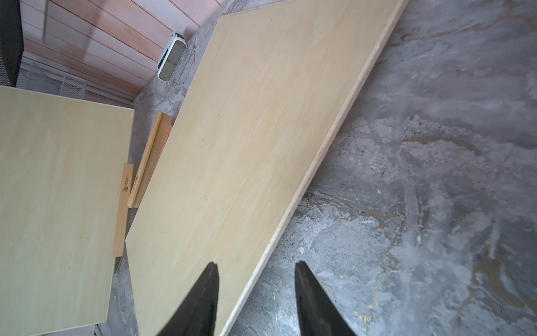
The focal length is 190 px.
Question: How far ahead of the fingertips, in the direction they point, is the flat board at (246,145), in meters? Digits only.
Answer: 0.125

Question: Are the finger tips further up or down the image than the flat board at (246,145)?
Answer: down

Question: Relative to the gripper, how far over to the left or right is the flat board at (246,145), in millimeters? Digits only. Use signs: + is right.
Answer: -13

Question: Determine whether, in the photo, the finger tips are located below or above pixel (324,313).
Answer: above

